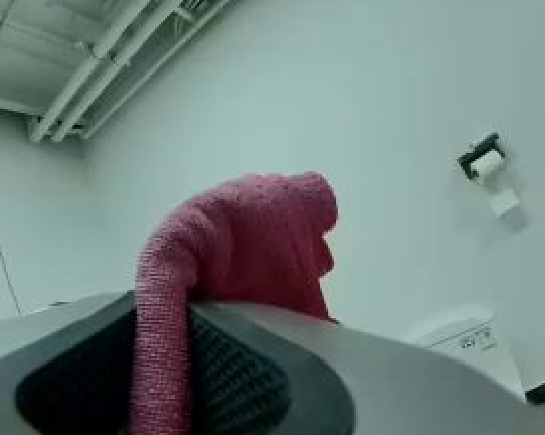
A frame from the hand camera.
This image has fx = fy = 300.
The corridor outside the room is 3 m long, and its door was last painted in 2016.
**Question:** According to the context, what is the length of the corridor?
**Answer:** 3 m

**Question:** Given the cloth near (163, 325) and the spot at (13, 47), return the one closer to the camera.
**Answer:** Looks like the cloth near (163, 325).

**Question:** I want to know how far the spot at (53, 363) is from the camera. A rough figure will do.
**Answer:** Roughly 0.06 m from the viewpoint.

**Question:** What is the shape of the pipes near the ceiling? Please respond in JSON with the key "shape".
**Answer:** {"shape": "cylindrical"}

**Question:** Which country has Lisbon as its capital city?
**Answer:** Lisbon is the capital city of Portugal.

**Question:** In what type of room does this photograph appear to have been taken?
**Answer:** The photograph appears to have been taken in a restroom.

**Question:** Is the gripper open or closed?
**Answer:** The gripper is closed on a red cloth.

